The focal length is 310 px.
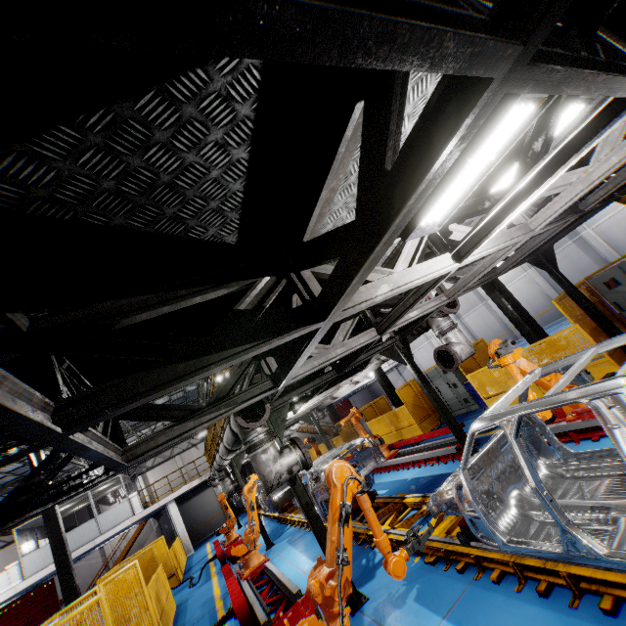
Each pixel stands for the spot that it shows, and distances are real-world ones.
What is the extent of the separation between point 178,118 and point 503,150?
9.08 ft

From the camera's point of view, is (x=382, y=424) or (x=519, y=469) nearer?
(x=519, y=469)

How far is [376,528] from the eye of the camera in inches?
162

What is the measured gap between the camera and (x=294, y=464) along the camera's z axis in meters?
5.11

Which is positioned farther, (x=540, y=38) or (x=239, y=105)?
(x=239, y=105)

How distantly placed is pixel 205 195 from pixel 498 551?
5.24 meters

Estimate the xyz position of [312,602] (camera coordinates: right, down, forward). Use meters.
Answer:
(-0.01, 3.36, 3.64)

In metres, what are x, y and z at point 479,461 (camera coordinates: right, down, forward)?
(2.28, 2.03, 4.29)

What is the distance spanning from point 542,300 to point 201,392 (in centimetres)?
2555

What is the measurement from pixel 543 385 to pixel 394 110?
20.2ft

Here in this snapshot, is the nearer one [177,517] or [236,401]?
[236,401]

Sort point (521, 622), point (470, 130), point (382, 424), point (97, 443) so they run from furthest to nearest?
point (382, 424) → point (521, 622) → point (97, 443) → point (470, 130)

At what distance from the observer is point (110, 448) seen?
3.04 meters

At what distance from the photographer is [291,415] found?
10289 millimetres

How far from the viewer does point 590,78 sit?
1.55m

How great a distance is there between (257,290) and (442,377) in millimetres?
12811

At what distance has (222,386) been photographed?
4168 mm

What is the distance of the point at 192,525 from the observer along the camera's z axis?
25.5m

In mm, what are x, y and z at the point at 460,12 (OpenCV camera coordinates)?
(502, -1025, 1066)

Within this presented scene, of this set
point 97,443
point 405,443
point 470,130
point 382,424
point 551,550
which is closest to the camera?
point 470,130

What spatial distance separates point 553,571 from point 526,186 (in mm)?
4132

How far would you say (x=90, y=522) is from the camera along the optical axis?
20859 mm

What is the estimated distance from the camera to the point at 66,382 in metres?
2.34
